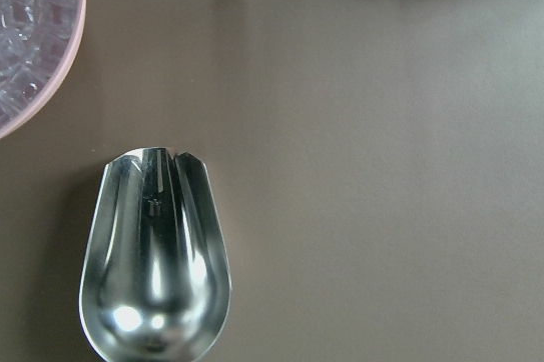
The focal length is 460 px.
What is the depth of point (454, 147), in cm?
37.9
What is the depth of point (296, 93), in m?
0.37
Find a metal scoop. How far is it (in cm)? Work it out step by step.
Position in the image: (155, 279)
Opposite edges: (86, 254), (225, 254)
Size in the image = 225 - 86 = 139 px
Physical size ≈ 9.4 cm
Depth = focal length × physical size / size in the image = 460 × 9.4 / 139 = 31.1 cm
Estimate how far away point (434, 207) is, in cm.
37.4
